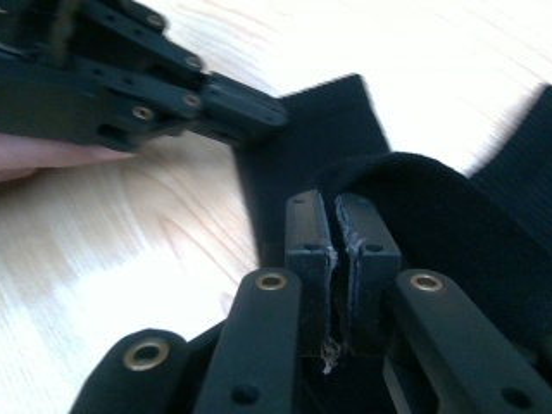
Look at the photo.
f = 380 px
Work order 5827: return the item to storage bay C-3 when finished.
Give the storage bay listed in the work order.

Bay C-3

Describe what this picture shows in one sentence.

Dark robotic gripper fingers hold a piece of black fabric over a light wood-grain surface, with a second dark gripper and part of a hand at the left.

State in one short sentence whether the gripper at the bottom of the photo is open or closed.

It is nearly closed, with only a narrow gap between its fingers.

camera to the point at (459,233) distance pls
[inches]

5.6

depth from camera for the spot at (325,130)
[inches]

7.3

